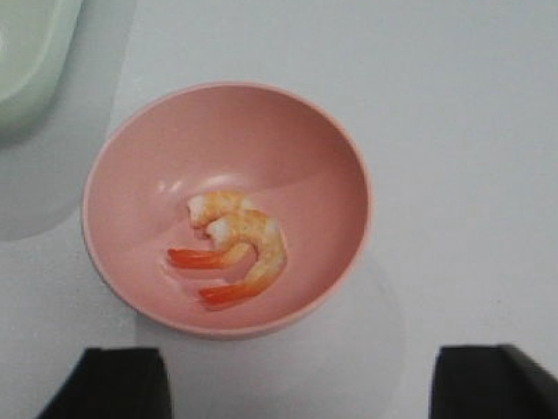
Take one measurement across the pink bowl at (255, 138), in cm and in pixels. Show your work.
True size ≈ 13.2 cm
Opposite edges: (98, 157), (354, 259)
Size in the image = √((354 - 98)² + (259 - 157)²) = 276 px
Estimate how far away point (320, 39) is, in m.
0.446
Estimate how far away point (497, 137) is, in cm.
41.2
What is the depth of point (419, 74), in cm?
43.4
